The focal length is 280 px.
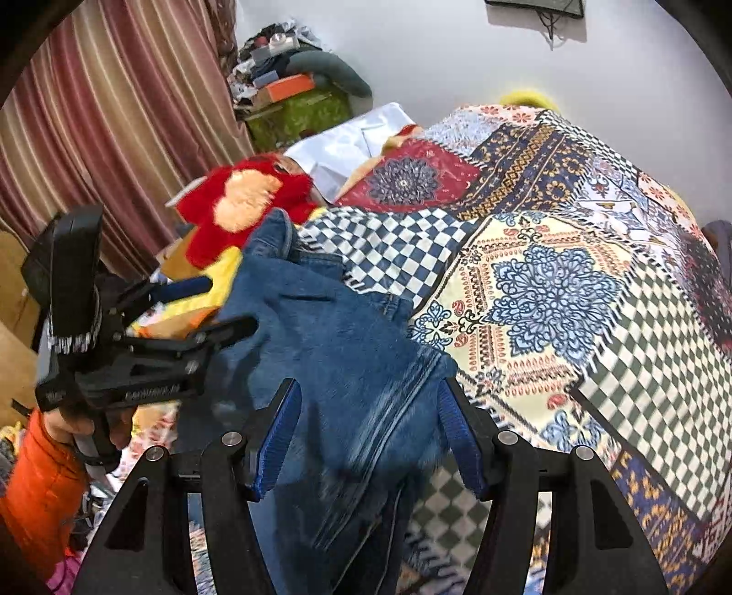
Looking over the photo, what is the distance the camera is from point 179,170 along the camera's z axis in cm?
114.1

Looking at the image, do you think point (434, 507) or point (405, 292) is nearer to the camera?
point (434, 507)

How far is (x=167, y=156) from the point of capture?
3.391 ft

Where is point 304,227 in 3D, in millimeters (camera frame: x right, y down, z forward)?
(-85, -107, 353)

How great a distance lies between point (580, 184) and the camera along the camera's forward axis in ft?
1.047

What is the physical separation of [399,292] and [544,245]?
0.168 meters

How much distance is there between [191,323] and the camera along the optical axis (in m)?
0.273

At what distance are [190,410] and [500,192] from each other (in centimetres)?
46.7

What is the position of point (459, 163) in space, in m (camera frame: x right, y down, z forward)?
(0.149, -0.241, 0.406)

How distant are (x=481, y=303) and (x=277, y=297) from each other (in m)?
0.183

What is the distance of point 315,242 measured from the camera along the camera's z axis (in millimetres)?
330

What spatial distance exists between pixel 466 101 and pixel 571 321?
132.6 cm

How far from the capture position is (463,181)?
398 millimetres

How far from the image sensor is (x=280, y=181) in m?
0.505

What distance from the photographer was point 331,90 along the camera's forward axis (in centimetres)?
118.7

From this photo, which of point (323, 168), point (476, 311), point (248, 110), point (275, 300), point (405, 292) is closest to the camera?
point (275, 300)

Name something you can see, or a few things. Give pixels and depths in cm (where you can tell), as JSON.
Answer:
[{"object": "striped curtain", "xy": [114, 128]}, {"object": "cluttered green box", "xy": [298, 109], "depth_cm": 110.0}]

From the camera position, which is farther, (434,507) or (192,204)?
(192,204)
